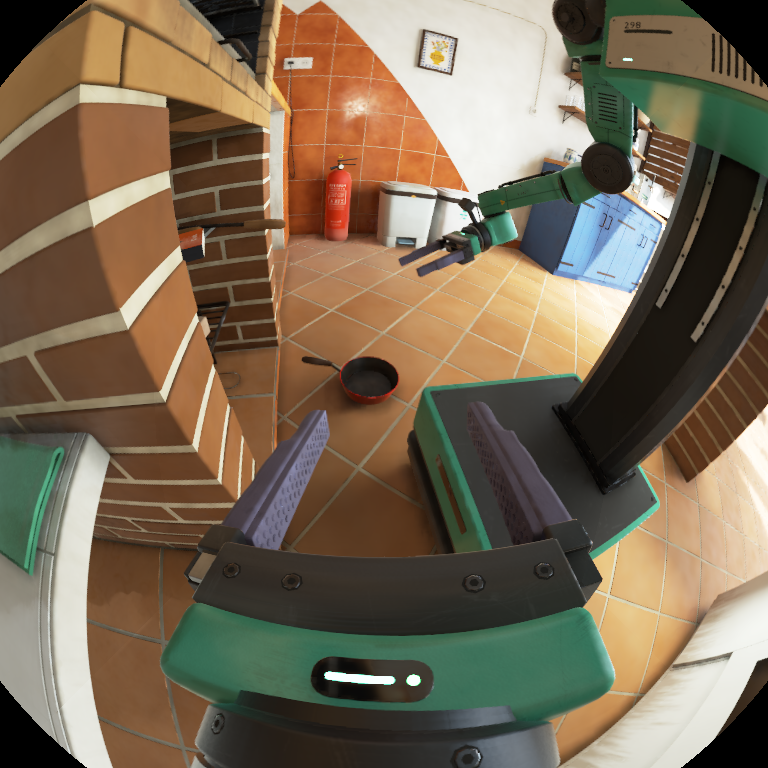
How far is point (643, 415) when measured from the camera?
1.067ft

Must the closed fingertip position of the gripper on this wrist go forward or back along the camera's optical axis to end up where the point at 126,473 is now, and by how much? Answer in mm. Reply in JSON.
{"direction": "forward", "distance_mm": 59}

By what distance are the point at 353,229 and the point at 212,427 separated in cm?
198.6

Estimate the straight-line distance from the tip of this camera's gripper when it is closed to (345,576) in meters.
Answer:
0.118

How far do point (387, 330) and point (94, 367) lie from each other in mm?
984

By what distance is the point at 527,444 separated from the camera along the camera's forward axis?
463mm

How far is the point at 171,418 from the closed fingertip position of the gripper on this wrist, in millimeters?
172

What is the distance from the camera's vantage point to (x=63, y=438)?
15.4 cm

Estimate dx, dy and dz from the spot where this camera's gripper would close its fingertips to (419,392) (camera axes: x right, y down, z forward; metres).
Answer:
(0.098, 0.005, 0.699)

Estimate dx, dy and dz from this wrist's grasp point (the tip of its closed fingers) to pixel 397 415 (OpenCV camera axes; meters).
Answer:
(0.029, 0.065, 0.627)

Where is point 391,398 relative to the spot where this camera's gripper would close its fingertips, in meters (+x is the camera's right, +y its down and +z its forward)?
(0.014, 0.021, 0.669)

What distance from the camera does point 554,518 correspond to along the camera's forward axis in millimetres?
69

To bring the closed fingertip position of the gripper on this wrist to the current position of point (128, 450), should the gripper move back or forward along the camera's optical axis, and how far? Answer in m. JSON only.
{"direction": "forward", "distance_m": 0.034}

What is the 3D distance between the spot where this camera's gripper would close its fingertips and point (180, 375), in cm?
17.9

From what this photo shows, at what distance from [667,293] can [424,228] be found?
1685 millimetres

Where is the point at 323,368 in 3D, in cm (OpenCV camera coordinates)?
(-18.7, -4.8, 89.3)

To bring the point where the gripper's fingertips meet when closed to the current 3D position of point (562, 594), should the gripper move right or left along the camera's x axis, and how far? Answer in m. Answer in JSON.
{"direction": "right", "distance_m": 0.027}

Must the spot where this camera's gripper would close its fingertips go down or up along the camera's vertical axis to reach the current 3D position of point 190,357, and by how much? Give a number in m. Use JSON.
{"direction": "up", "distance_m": 0.044}

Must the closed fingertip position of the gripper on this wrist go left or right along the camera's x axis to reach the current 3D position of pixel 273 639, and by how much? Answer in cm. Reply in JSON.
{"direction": "left", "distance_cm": 2.7}

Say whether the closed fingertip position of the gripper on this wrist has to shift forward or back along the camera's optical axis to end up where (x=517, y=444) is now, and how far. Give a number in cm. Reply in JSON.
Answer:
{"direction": "back", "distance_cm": 5.5}
